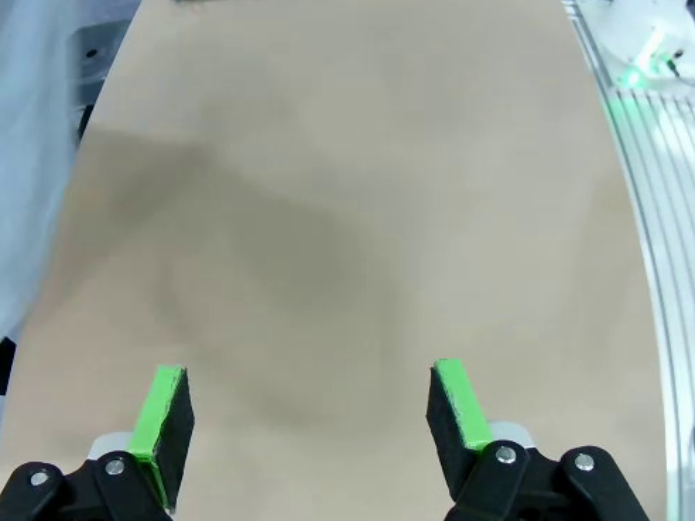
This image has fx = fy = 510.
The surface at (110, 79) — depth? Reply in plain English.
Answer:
22.2 inches.
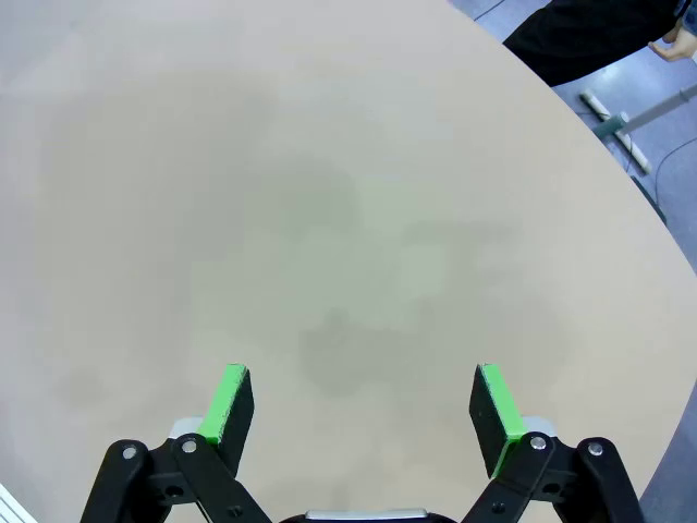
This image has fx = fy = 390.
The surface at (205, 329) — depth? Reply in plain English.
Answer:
9.7 inches.
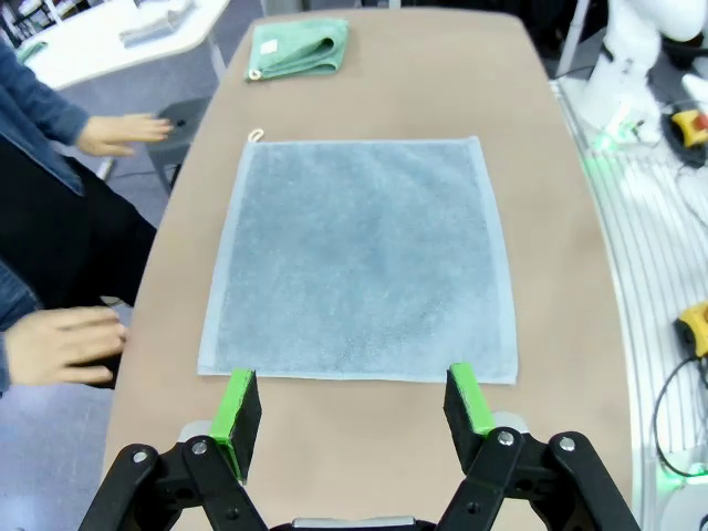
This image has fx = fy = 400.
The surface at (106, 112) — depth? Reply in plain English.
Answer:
83.0 inches.
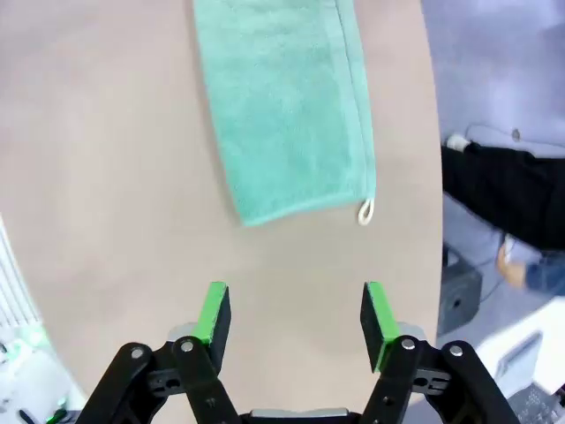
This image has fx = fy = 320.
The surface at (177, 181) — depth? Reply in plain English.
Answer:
13.5 inches.
